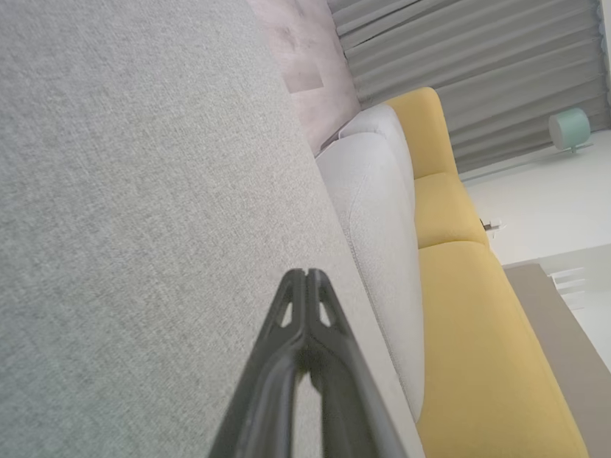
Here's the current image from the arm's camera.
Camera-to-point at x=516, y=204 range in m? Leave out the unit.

2.5

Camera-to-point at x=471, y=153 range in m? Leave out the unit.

3.5

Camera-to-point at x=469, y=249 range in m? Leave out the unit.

1.6

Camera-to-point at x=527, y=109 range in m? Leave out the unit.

3.3

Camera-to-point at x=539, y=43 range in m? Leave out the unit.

3.1

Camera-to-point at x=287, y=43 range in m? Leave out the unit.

1.8

